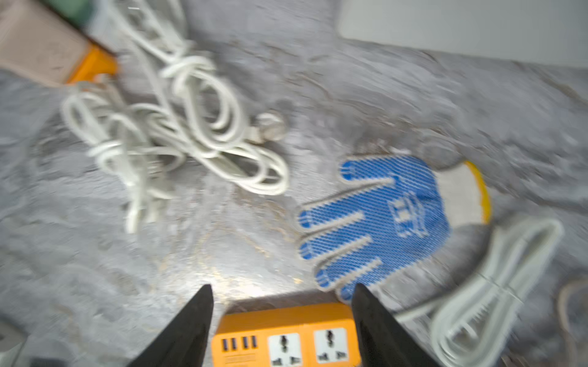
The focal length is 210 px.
Straight-line distance, point (296, 242) to point (143, 309)? Give it in m. Tell me briefly.
approx 0.199m

Straight-line distance, point (223, 118) to point (183, 302)? Give it in m. Tell me briefly.
approx 0.209m

Straight-line distance, point (313, 218) to point (509, 108)? Give it in m. Tell me briefly.
approx 0.269m

Find the depth of point (223, 118). Give it in m. Tell me briefly.
It's 0.221m away.

